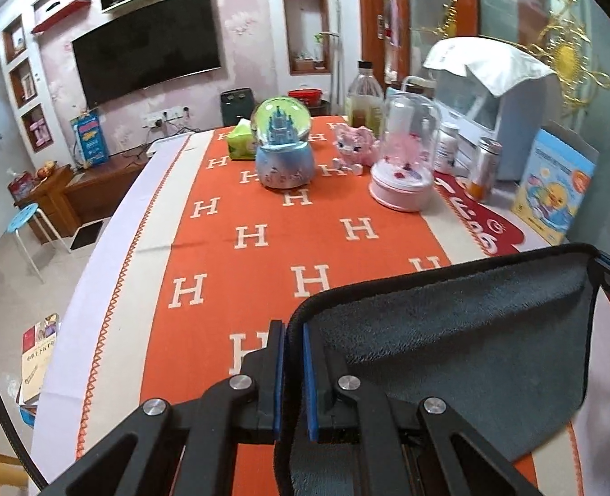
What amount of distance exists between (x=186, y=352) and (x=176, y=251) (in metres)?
0.166

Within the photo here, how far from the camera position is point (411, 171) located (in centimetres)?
41.2

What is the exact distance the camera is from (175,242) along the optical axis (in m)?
0.383

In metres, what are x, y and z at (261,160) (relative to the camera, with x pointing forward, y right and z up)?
(0.440, -0.071, 0.146)

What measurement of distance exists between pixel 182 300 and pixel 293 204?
0.226 m

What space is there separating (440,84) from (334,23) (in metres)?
1.424

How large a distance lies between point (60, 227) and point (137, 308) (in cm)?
219.6

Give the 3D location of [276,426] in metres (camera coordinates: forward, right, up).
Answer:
(0.061, -0.007, -0.046)

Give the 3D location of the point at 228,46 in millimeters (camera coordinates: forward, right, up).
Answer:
(1509, -508, 1420)

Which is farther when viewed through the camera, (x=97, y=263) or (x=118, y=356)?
(x=97, y=263)

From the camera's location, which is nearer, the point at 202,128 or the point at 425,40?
the point at 425,40

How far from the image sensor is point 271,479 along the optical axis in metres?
0.167

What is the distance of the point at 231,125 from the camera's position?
1.732 meters

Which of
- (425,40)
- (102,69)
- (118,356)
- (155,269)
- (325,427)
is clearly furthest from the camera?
(102,69)

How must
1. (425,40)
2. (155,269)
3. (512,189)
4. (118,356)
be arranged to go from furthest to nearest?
(425,40) > (512,189) > (155,269) > (118,356)

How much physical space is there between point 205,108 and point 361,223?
1.894m

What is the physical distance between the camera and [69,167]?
164.3 cm

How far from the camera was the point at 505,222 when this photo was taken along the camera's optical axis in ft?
1.314

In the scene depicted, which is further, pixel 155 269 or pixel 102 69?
pixel 102 69

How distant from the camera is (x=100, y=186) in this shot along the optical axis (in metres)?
1.617

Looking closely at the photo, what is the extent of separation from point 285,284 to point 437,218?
26.4 centimetres

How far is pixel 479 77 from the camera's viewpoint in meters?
0.355

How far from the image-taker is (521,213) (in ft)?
1.327
